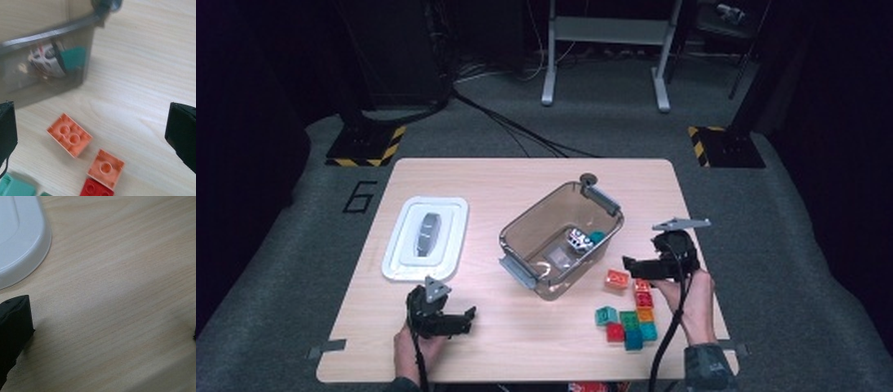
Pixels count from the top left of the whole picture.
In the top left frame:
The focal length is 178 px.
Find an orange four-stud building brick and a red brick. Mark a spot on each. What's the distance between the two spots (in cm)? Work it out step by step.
Orange four-stud building brick: at (69, 135), depth ≈ 21.2 cm
Red brick: at (95, 188), depth ≈ 18.3 cm
Gap across the image ≈ 5.6 cm
Depth gap = 21.2 − 18.3 = 2.9 cm
Straight-line distance = √(gap across the image² + depth gap²) = √(5.6² + 2.9²) = 6.3 cm
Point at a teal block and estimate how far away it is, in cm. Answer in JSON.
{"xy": [73, 57], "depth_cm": 18.9}
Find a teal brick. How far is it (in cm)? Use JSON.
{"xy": [15, 187], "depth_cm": 18.3}
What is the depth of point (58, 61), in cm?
18.4
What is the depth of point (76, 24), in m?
0.14
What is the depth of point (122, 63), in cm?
27.3
